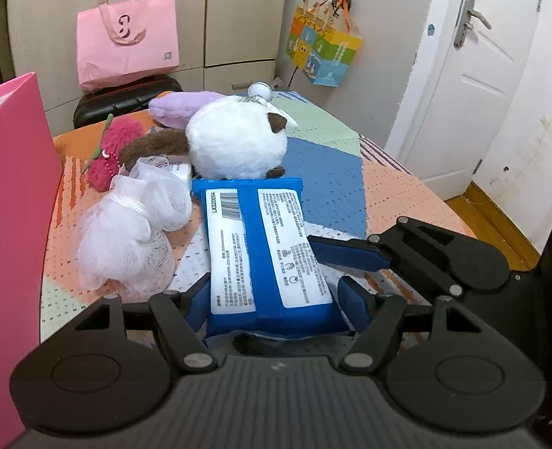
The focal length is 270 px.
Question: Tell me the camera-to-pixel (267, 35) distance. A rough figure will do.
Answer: 0.94 meters.

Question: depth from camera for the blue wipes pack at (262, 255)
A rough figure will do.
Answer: 0.15 meters.

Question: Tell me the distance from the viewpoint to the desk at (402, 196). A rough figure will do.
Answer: 0.25 meters.

